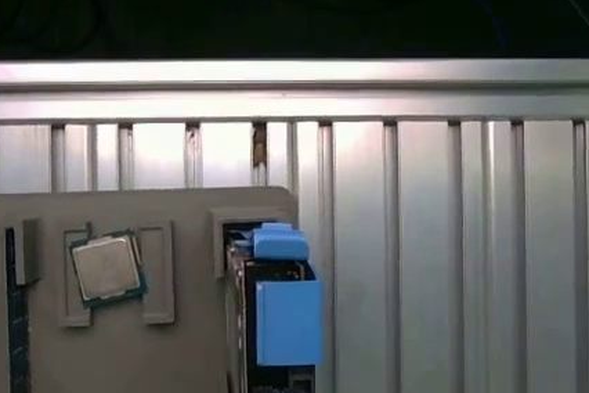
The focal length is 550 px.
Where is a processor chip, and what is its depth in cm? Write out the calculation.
Pixel: (105, 262)
Edge pixels: (77, 276), (140, 260)
Span in the image = √((140 - 77)² + (276 - 260)²) = 65 px
Physical span ≈ 3.6 cm
Distance = focal length · physical span / span in the image = 550 · 3.6 / 65 = 30.5 cm
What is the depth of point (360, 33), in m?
1.16
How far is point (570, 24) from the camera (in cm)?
117.2
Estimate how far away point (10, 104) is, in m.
0.32
